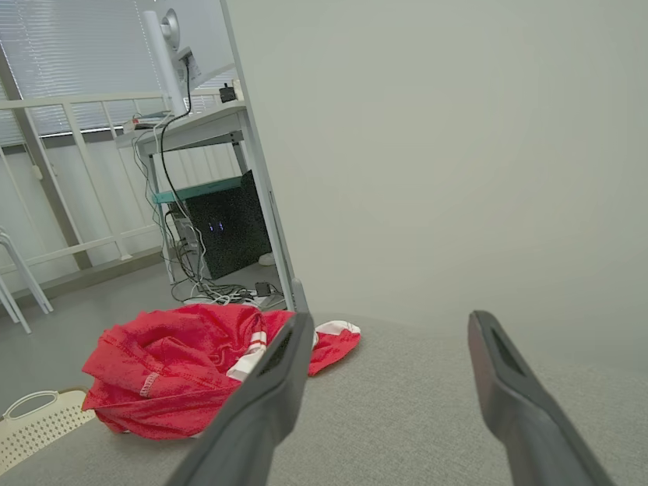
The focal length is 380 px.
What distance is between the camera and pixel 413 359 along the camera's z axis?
40.0cm

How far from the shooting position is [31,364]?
1.748 meters

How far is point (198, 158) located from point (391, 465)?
2.891m

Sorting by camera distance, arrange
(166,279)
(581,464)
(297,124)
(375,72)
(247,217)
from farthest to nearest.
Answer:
(166,279) → (247,217) → (297,124) → (375,72) → (581,464)

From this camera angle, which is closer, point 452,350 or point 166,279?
point 452,350

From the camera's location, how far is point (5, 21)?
2.369m

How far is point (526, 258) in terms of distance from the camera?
64.6cm

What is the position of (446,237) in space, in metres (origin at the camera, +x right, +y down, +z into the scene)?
(0.249, -0.011, 0.762)

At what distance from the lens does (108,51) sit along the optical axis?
278.8cm

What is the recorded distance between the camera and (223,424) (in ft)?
0.231

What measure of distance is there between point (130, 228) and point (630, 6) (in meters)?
3.034

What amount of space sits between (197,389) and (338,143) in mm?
687

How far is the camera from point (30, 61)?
8.261ft

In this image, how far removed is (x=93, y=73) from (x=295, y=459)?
3.096 meters

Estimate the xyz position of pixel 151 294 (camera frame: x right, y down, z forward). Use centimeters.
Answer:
(-97.6, 30.5, 234.1)

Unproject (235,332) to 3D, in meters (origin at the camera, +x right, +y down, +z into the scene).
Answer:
(-0.092, 0.096, 0.414)

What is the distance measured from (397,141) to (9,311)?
249.8 centimetres

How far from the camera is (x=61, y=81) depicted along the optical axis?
2.674 meters

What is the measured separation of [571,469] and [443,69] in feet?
2.401

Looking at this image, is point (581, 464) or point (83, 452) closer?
point (581, 464)

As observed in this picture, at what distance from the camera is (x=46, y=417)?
953 millimetres

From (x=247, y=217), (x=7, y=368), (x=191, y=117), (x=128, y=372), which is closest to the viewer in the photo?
(x=128, y=372)

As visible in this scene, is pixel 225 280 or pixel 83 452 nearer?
pixel 83 452
